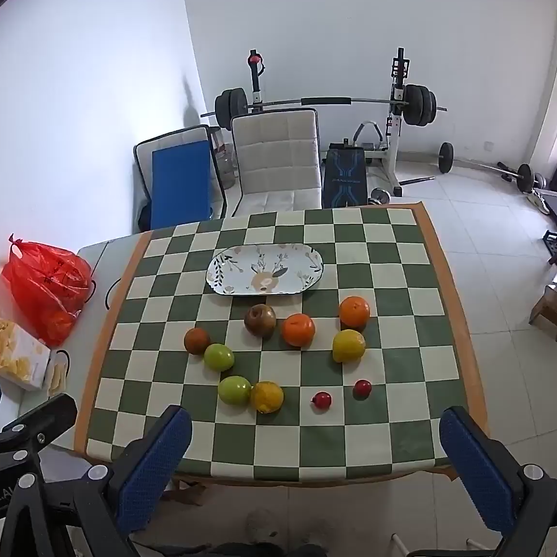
* **camera range to the oval patterned plate:** 26.3 inches
* **the red plastic bag/the wooden stool closer to camera:** the red plastic bag
* **the oval patterned plate actual length:** 10.5 inches
